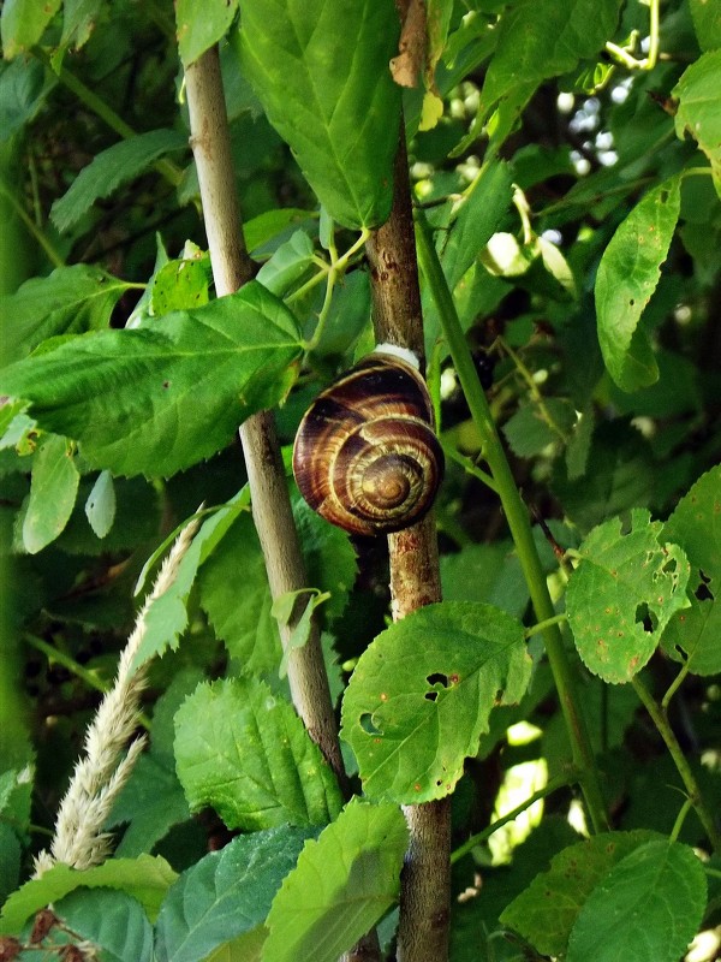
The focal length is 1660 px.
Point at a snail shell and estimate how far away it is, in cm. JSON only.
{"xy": [370, 447], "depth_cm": 34.9}
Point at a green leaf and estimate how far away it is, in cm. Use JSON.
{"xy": [635, 284], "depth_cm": 35.2}
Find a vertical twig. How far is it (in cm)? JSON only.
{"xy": [257, 426], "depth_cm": 36.6}
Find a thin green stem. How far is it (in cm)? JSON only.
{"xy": [517, 524], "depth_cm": 38.1}
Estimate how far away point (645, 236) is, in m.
0.355
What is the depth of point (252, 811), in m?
0.372
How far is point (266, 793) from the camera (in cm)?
37.0
